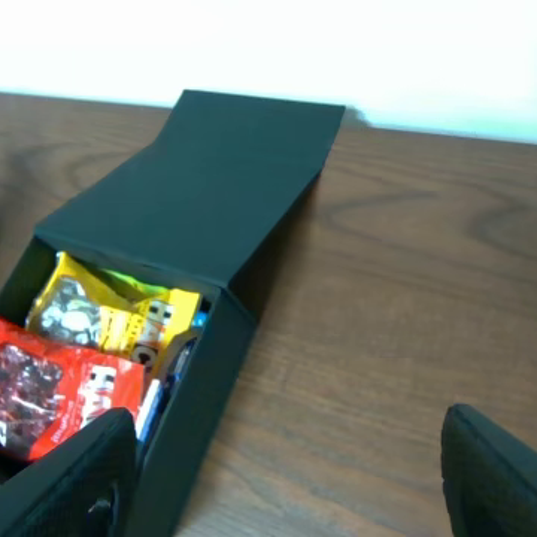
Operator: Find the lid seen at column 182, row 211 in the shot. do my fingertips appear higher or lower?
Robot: In the shot, the fingertips appear lower than the lid seen at column 182, row 211.
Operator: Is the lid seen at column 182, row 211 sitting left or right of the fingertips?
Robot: Relative to my fingers, the lid seen at column 182, row 211 is on my left.
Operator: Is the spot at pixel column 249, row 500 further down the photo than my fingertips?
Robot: Yes.
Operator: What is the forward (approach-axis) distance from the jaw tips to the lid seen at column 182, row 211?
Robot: The remaining forward travel before the fingers are even with the lid seen at column 182, row 211 is 33.4 cm.
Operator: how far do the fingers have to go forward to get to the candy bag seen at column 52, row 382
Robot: The approach depth from the fingertips to the candy bag seen at column 52, row 382 is about 21.8 cm.
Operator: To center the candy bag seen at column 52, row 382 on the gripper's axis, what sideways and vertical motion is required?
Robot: To line the gripper up with the candy bag seen at column 52, row 382 in its own frame, it should move 17.3 cm to the left and 15.8 cm down.
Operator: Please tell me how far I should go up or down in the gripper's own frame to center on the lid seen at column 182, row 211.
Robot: The up/down move of the end effector in its own frame that lines it up with the lid seen at column 182, row 211 is 6.1 cm down.
